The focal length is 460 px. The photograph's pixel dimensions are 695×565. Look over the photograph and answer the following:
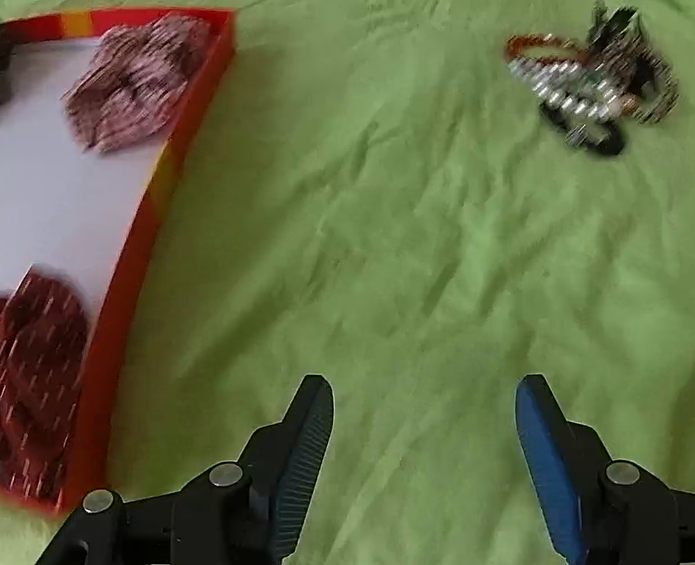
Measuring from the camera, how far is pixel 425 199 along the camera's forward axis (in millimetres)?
208

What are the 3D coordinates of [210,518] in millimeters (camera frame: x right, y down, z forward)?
(-26, 42, 72)

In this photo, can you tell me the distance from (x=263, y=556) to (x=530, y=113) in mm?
256

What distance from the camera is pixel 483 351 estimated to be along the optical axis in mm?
175

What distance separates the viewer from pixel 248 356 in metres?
0.170

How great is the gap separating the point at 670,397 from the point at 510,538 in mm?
91

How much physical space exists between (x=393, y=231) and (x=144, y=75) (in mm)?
146

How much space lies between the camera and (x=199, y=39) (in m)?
0.212

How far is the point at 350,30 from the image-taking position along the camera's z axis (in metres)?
0.255

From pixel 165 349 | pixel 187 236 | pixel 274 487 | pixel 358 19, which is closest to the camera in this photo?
pixel 274 487

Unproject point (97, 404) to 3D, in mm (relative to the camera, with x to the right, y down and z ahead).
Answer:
(-91, 43, 141)

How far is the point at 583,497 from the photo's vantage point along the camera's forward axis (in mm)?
66

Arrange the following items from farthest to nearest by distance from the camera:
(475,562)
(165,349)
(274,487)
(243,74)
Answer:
(243,74) > (165,349) > (475,562) > (274,487)

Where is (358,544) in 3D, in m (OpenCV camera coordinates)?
(0.001, 0.093, 0.142)

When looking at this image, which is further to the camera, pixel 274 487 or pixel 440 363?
pixel 440 363

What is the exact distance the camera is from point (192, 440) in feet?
0.505

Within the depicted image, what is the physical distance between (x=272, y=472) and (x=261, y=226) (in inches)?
5.11

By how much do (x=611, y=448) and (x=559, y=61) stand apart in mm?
255

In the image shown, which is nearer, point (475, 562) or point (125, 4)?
point (475, 562)

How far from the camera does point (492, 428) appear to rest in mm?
160

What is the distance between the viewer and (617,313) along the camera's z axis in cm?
18.6

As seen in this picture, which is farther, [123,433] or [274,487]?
[123,433]

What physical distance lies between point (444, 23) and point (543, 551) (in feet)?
1.008
